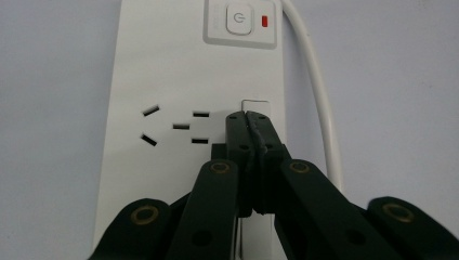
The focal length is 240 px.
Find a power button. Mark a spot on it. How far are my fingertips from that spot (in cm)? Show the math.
Where the fingertips would meet: at (250, 134), depth ~ 11.2 cm
Power button: at (239, 11), depth ~ 12.3 cm
Forward = object depth - fingertip depth = 12.3 - 11.2 = 1.1 cm
Right of the fingertips ~ -0.5 cm
Down from the fingertips ~ -6.5 cm
Straight-line distance = sqrt(forward**2 + right**2 + down**2) = sqrt(1.1**2 + (-0.5)**2 + (-6.5)**2) = 6.6 cm
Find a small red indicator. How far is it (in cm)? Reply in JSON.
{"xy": [265, 16], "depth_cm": 12.6}
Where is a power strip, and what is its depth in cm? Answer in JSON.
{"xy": [198, 67], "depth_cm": 11.7}
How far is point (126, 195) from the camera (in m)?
0.102
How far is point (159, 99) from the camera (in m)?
0.111
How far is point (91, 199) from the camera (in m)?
0.122
